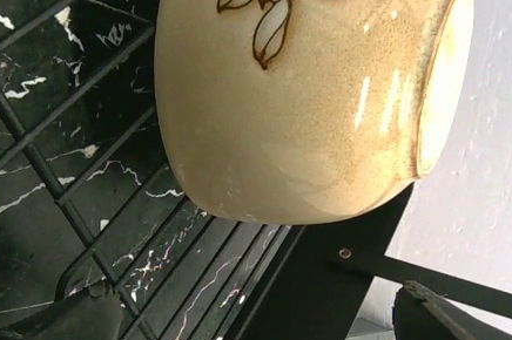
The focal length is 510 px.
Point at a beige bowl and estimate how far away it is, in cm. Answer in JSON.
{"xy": [315, 32], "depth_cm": 11.7}
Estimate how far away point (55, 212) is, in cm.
14.9
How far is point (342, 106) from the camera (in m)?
0.12
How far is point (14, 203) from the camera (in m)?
0.14
